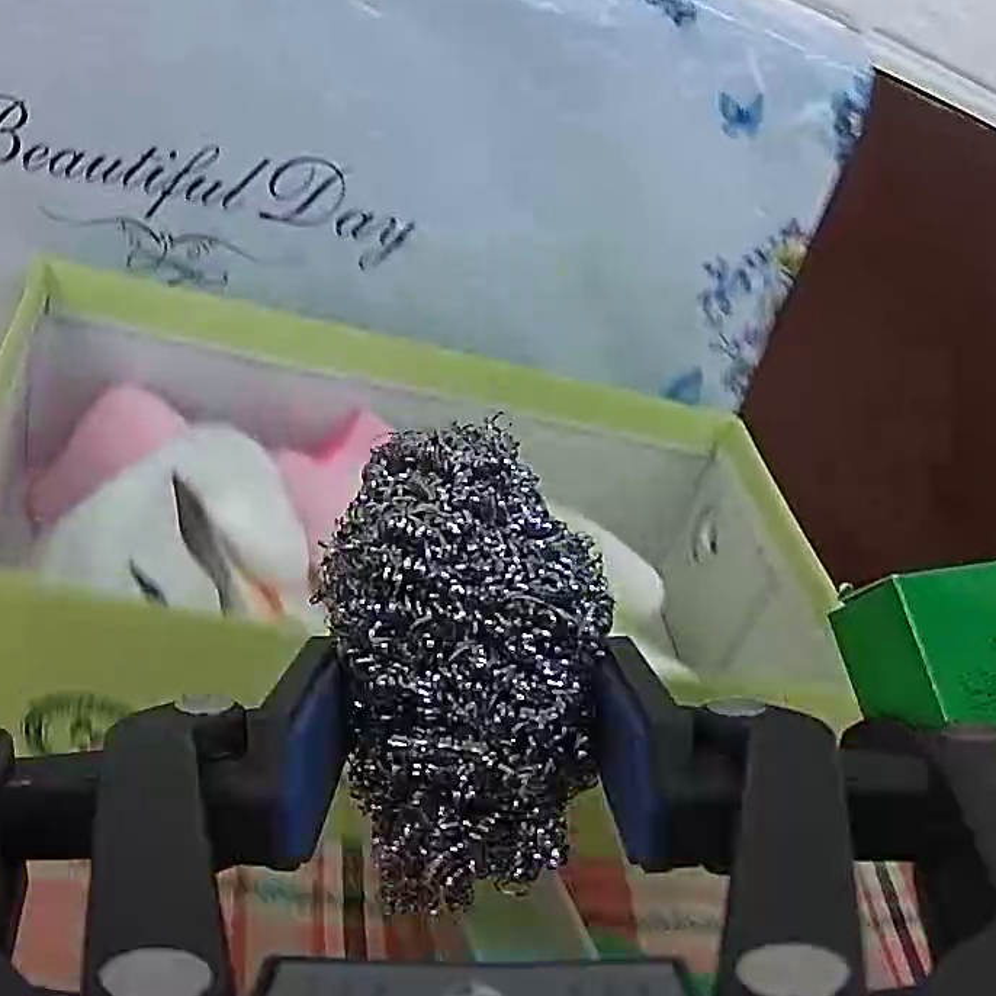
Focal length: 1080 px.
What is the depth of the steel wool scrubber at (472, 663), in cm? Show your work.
Real size: about 3.3 cm
Edges: (350, 683), (607, 643)
Size in pixels = sqrt((607 - 350)^2 + (683 - 643)^2) = 260 px
Distance = focal length * real size / size in pixels = 1080 * 3.3 / 260 = 13.7 cm
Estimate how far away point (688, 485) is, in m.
0.446
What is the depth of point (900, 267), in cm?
43.4
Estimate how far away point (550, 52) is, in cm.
36.7
